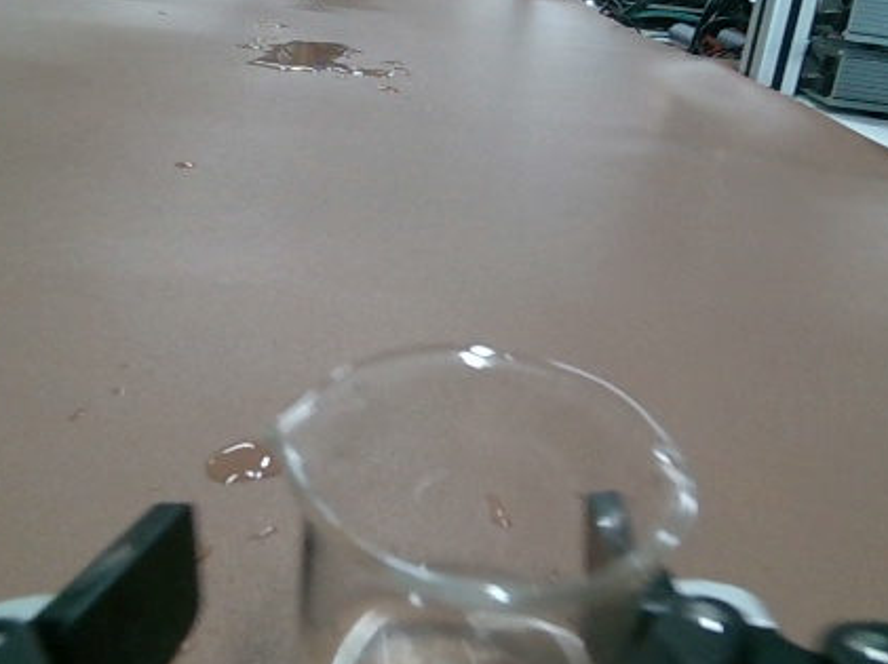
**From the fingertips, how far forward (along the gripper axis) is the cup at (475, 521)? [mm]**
about 9 mm

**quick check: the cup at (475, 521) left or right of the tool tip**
right

